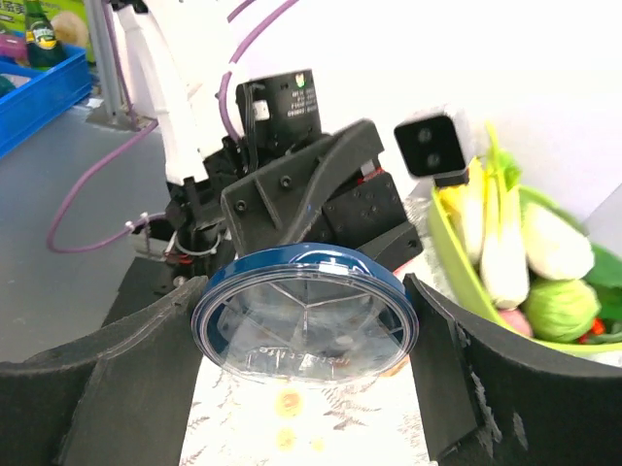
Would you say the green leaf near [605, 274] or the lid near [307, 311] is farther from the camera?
The green leaf
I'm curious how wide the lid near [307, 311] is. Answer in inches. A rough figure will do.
3 inches
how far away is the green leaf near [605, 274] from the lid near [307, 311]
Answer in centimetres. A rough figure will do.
62 centimetres
